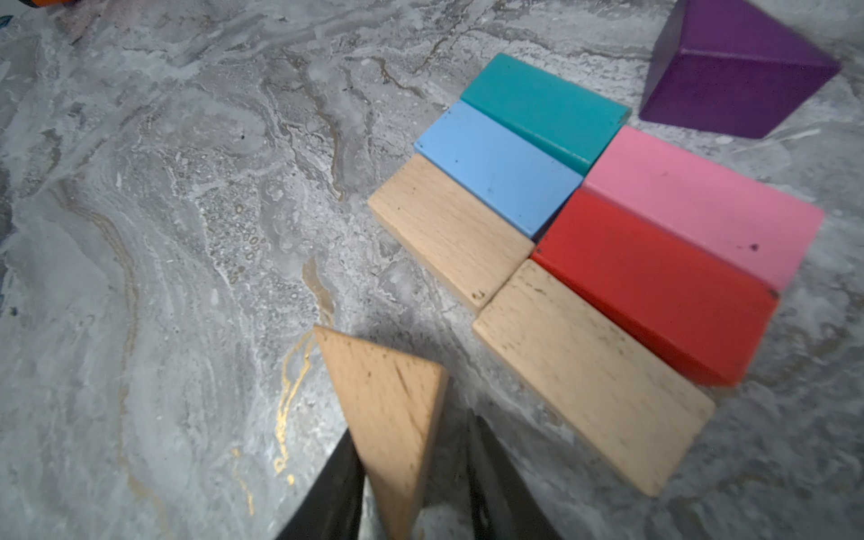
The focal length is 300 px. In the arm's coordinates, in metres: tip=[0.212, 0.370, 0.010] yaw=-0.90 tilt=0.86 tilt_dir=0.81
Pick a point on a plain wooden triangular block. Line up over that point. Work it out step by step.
Plain wooden triangular block: at (389, 396)
Where the gripper would land: (420, 436)
Gap right in the image ≈ -0.006 m
Gap up in the image ≈ 0.011 m
Image right, in the arm's axes = (cos(yaw), sin(yaw)) = (cos(-0.90), sin(-0.90)) = (0.622, -0.783)
Image up, in the arm's axes = (-sin(yaw), cos(yaw)) = (0.783, 0.622)
Move = gap right × image right + gap up × image up = -0.006 × (0.622, -0.783) + 0.011 × (0.783, 0.622) = (0.005, 0.012) m
Goal = tip + move = (0.212, 0.370) + (0.005, 0.012) = (0.217, 0.382) m
Distance to move = √(0.005² + 0.012²) = 0.013 m
Lined up to begin with (within 0.02 m)? 0.013 < 0.02, so yes
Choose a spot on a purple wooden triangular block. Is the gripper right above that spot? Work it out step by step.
Purple wooden triangular block: at (730, 70)
Where the gripper would land: (420, 436)
Gap right in the image ≈ 0.106 m
Gap up in the image ≈ 0.105 m
Image right, in the arm's axes = (cos(yaw), sin(yaw)) = (cos(-0.90), sin(-0.90)) = (0.622, -0.783)
Image up, in the arm's axes = (-sin(yaw), cos(yaw)) = (0.783, 0.622)
Move = gap right × image right + gap up × image up = 0.106 × (0.622, -0.783) + 0.105 × (0.783, 0.622) = (0.148, -0.018) m
Goal = tip + move = (0.212, 0.370) + (0.148, -0.018) = (0.360, 0.352) m
Distance to move = √(0.148² + (-0.018)²) = 0.149 m
Lined up (within 0.02 m)? 0.149 ≥ 0.02, so no
